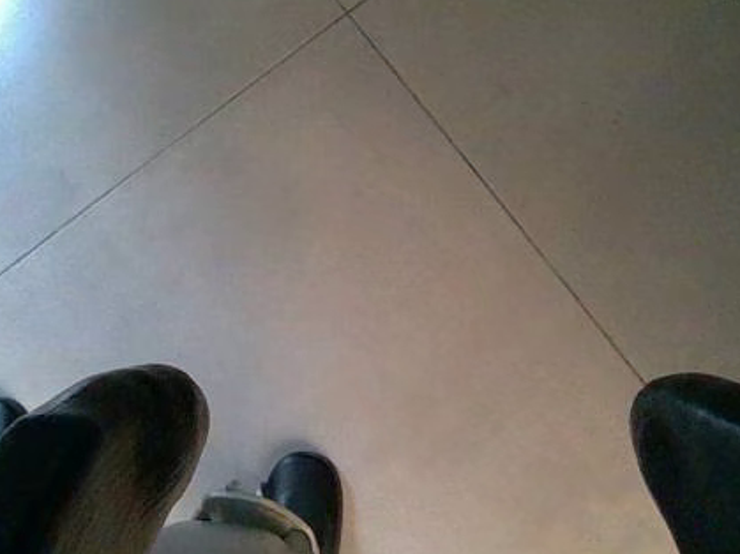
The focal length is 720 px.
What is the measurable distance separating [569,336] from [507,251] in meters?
0.092

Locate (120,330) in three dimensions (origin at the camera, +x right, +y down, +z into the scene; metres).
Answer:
(-0.226, 0.049, 0.634)

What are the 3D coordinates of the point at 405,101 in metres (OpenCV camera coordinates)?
(0.031, -0.157, 0.649)

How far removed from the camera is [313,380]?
62.3cm

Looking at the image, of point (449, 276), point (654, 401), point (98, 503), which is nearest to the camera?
point (98, 503)

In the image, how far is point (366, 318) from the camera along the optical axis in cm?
62.9

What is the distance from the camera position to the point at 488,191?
2.091ft

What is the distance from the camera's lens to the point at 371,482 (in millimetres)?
611

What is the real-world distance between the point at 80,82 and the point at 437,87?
33.1 centimetres

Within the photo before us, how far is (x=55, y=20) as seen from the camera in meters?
0.672

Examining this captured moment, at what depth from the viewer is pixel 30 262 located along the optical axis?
25.41 inches

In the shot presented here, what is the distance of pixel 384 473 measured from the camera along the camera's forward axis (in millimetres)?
612

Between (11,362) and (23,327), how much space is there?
0.034 metres

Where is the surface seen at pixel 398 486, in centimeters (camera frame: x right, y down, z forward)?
(2.4, 18.4, 61.0)

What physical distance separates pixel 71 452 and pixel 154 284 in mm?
595

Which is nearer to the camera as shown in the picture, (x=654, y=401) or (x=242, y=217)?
(x=654, y=401)

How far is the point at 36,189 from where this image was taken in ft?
2.146

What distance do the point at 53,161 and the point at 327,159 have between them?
25.6cm

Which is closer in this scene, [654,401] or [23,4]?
[654,401]

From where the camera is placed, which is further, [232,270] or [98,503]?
[232,270]

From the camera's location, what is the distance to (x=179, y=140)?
654 mm

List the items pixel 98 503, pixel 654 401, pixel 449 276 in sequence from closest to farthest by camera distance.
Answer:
pixel 98 503 → pixel 654 401 → pixel 449 276

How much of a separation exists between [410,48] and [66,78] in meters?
0.322
